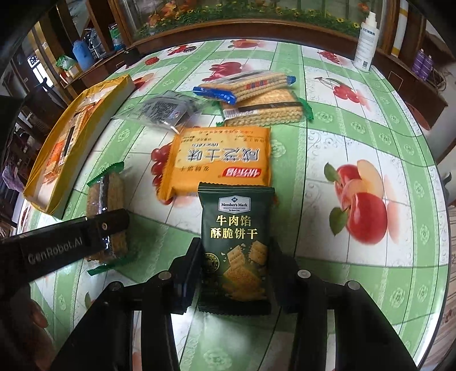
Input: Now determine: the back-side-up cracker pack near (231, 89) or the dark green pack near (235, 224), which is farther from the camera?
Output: The back-side-up cracker pack.
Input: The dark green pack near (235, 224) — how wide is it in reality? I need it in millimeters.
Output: Approx. 40 millimetres.
